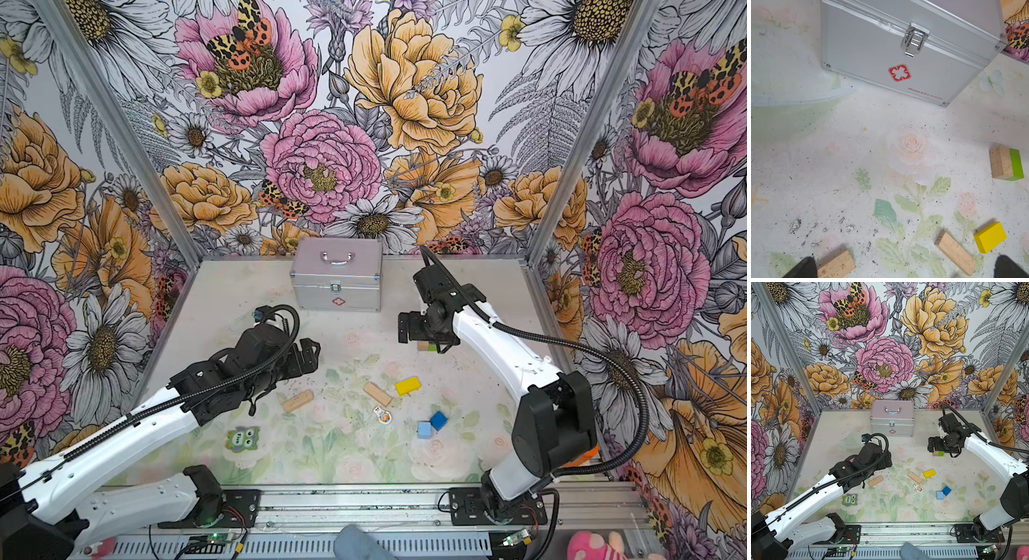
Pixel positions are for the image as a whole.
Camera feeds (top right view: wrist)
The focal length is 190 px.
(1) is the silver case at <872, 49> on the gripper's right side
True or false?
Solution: False.
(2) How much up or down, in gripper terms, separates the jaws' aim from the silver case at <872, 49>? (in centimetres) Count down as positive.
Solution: -10.1
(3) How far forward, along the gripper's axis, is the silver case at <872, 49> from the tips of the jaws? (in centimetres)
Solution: 26.5
